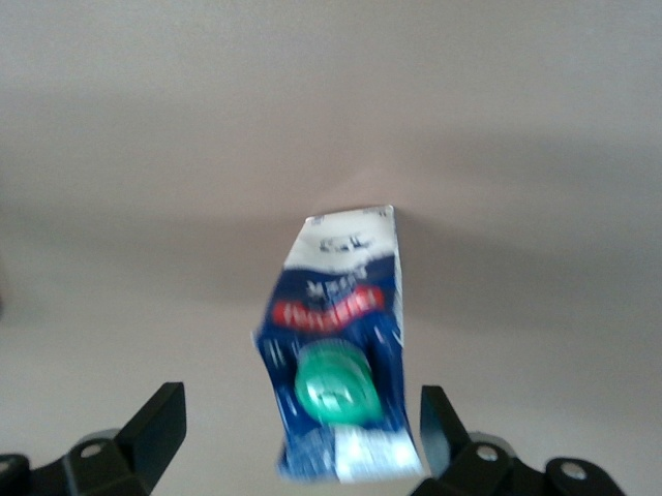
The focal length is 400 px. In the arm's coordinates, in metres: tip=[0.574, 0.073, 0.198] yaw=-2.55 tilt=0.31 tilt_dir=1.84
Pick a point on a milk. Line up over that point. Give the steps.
Milk: pixel (341, 310)
Going straight down, the gripper lands at: (312, 369)
Error right in the picture ≈ 0.010 m
Error up in the picture ≈ 0.006 m
Picture right, in the arm's axes = (cos(yaw), sin(yaw)) = (cos(-2.55), sin(-2.55)) = (-0.830, -0.558)
Picture up, in the arm's axes = (-sin(yaw), cos(yaw)) = (0.558, -0.830)
Move = error right × picture right + error up × picture up = 0.010 × (-0.830, -0.558) + 0.006 × (0.558, -0.830) = (-0.005, -0.011) m
New position = tip + move = (0.574, 0.073) + (-0.005, -0.011) = (0.569, 0.062) m
Distance to move = √((-0.005)² + (-0.011)²) = 0.012 m
Lined up already (within 0.02 m)? 0.012 < 0.02, so yes
